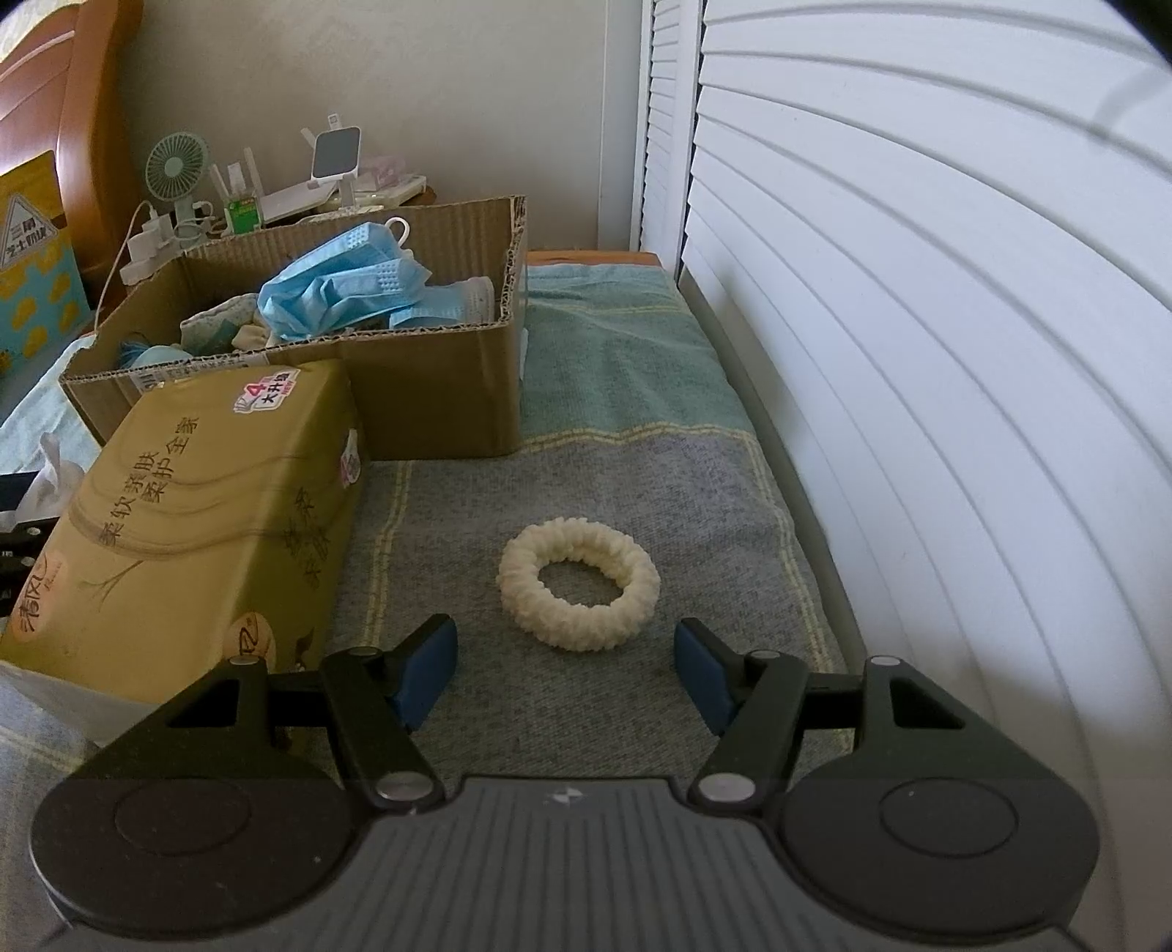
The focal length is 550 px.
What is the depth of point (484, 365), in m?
0.183
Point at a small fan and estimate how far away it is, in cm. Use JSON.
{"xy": [176, 163], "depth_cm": 49.4}
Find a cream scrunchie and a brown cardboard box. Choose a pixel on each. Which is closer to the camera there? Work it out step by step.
Cream scrunchie: pixel (568, 626), depth ~ 15.0 cm
Brown cardboard box: pixel (433, 395), depth ~ 19.1 cm
Comparison: 15.0 < 19.1
Closer to the camera: cream scrunchie
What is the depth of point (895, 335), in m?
0.145
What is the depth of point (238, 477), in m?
0.130
